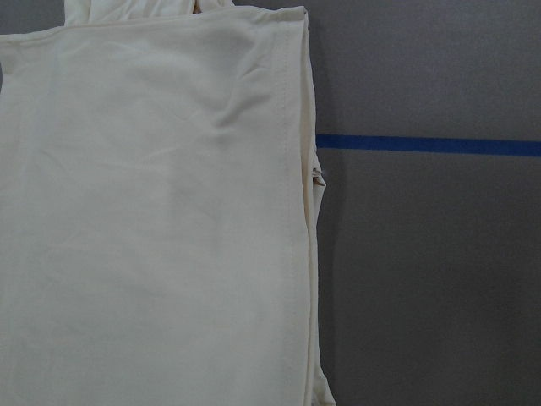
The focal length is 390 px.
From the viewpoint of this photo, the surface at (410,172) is 27 cm away.
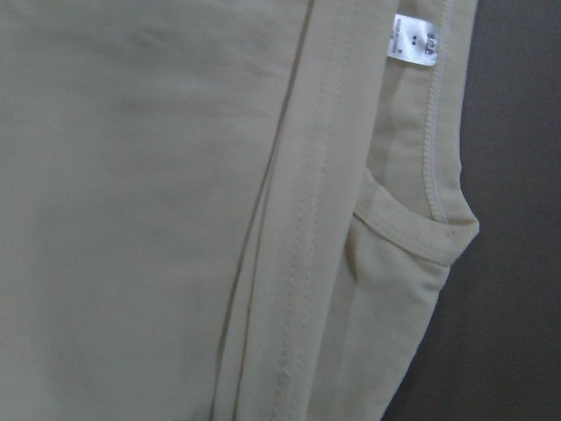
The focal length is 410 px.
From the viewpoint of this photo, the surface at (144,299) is 15 cm away.
